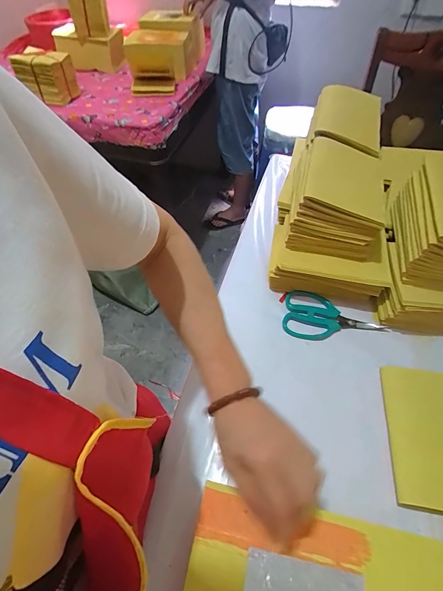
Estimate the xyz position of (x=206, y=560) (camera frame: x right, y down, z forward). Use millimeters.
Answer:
(-13, 242, 280)

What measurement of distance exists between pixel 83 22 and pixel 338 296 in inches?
58.31

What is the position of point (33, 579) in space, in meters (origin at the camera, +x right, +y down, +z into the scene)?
(-0.082, 0.124, 0.134)

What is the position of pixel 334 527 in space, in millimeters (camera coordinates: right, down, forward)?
(109, 224, 295)

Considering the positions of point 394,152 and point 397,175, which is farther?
point 394,152

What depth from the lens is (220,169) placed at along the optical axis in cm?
180.7

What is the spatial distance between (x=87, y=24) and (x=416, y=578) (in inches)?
69.20

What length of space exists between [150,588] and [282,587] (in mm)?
123

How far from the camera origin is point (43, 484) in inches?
5.36

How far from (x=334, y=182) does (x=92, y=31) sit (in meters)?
1.244

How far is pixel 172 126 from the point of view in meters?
1.139

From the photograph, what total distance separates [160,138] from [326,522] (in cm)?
114.6

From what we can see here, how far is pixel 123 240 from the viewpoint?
0.233 metres

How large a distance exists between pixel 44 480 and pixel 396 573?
0.316 meters

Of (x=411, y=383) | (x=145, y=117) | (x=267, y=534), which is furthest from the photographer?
(x=145, y=117)

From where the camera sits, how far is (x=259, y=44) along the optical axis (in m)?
1.203

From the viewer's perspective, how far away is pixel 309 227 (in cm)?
43.7

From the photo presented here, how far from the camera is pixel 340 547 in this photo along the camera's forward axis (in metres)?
0.286

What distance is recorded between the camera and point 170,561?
1.003 ft

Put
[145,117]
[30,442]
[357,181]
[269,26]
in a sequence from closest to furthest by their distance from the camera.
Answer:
[30,442]
[357,181]
[145,117]
[269,26]

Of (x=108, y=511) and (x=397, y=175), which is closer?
(x=108, y=511)

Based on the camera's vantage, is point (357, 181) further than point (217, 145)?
No

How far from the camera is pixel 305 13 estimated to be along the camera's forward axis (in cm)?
146.6
